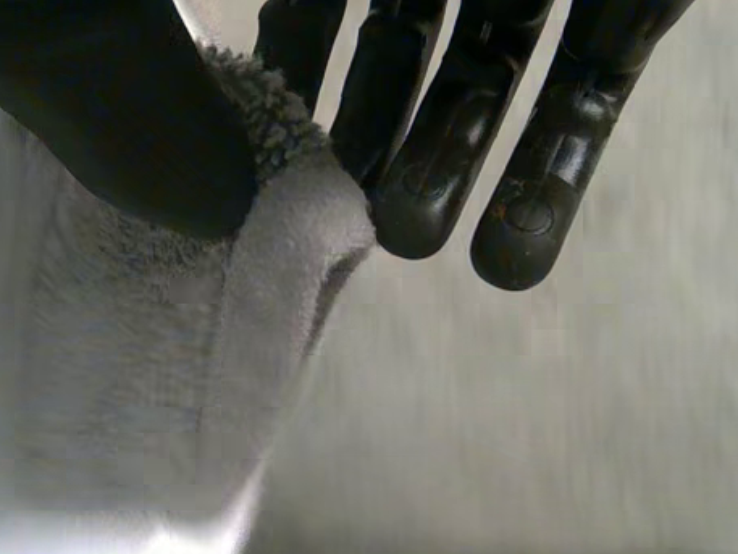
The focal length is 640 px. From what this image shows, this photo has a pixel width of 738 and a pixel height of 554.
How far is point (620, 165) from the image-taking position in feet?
1.934

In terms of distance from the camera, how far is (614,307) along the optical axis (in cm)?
59.6

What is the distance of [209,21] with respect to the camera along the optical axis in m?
0.603

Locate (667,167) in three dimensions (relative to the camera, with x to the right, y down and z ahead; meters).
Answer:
(0.263, -0.097, 0.582)

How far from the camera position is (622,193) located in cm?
58.9

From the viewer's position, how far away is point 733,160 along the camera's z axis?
575mm

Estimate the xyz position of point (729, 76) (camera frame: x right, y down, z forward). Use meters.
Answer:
(0.308, -0.172, 0.566)

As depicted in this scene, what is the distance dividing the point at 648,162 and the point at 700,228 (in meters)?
0.075

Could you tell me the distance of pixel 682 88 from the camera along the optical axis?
57.7 centimetres

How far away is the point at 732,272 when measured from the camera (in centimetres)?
58.7

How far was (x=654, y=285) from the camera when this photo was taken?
59.3 cm

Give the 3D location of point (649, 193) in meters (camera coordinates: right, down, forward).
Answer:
(0.250, -0.075, 0.587)

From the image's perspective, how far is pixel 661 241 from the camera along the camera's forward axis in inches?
23.27
